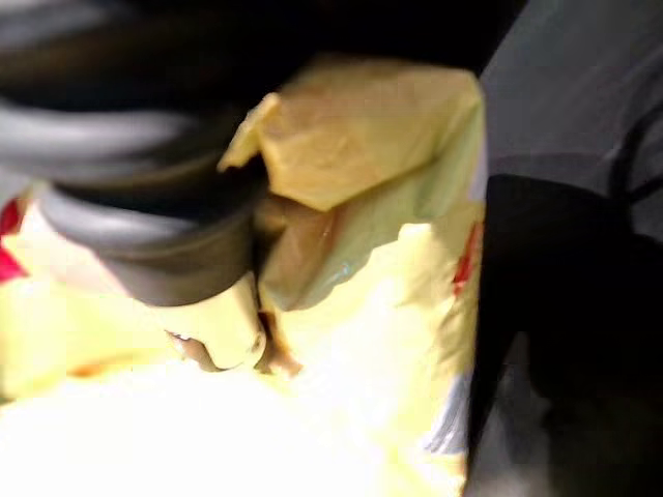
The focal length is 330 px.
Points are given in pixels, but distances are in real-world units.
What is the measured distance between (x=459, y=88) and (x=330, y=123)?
2.8 centimetres

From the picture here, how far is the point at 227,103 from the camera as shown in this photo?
0.178 ft

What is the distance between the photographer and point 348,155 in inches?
2.62

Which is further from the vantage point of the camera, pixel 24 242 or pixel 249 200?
pixel 24 242

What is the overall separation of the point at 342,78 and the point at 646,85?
0.338 feet

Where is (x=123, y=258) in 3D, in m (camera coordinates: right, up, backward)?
(-0.039, 0.001, -0.067)

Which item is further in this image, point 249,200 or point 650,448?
point 650,448

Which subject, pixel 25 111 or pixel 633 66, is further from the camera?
pixel 633 66

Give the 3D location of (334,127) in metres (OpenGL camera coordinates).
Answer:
(0.003, 0.026, -0.062)

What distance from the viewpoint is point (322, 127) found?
6.1 centimetres

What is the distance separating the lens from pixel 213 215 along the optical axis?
0.204 feet

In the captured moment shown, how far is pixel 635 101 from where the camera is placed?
99 millimetres

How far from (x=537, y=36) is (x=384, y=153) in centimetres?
7.8

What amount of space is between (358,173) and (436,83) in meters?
0.022

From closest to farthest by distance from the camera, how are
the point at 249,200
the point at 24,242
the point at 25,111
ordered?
the point at 25,111 → the point at 249,200 → the point at 24,242

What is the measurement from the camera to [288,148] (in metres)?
0.061

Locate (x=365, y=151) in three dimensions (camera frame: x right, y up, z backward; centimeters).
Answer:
(1.0, 2.3, -6.7)

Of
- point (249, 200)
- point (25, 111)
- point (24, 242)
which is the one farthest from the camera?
point (24, 242)

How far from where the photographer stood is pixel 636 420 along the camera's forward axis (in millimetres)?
109

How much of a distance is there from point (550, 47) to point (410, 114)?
7.4 centimetres

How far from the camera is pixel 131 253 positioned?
6.3 cm

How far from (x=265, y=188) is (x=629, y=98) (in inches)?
4.58

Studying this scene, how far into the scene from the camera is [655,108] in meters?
0.098
